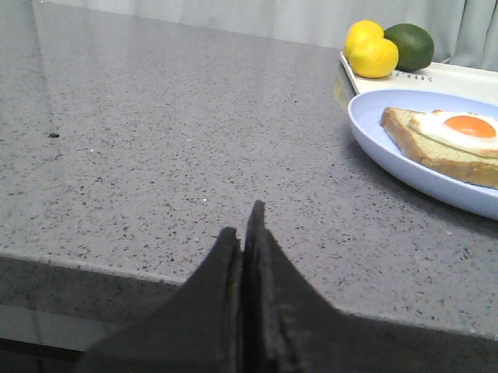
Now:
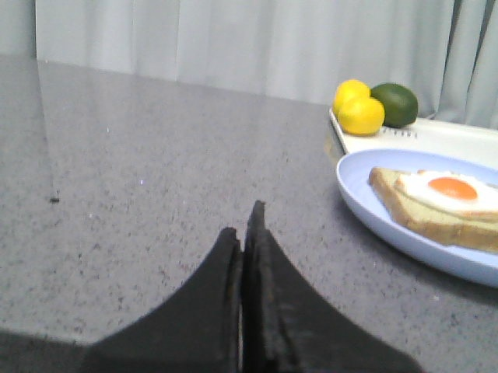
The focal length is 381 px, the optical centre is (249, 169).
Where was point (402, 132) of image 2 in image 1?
[416, 76]
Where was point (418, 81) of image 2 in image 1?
[434, 24]
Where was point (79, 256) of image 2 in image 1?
[82, 188]
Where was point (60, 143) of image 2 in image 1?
[58, 81]
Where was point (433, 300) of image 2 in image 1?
[446, 234]
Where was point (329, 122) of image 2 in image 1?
[340, 65]
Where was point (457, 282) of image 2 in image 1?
[471, 218]
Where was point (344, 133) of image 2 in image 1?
[355, 75]
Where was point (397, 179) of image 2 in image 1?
[411, 119]
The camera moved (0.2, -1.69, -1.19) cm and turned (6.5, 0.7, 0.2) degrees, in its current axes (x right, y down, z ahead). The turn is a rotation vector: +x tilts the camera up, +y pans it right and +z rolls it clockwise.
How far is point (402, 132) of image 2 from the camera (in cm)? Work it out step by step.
In image 1: (416, 76)
Lens distortion: small
With the camera's turn undone = (416, 76) rotated by (-6.5, -0.7, -0.2) degrees = (407, 121)
Shift in y = 121 - 132 = -11 px
Pixels from centre = 121 - 169 = -48 px
Depth = (focal length * move down - pixels from centre * move ahead) / shift = (381 * (-1.69) - (-48) * (-1.19)) / (-11) = (-643.89 - 57.12) / (-11) = -701.01 / (-11) = 63.7 cm
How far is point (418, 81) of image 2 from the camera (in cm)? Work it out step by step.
In image 1: (434, 24)
Lens distortion: small
With the camera's turn undone = (434, 24) rotated by (-6.5, -0.7, -0.2) degrees = (421, 72)
Shift in y = 72 - 81 = -9 px, too small to triangulate
Depth by eye ≈ 74.7 cm
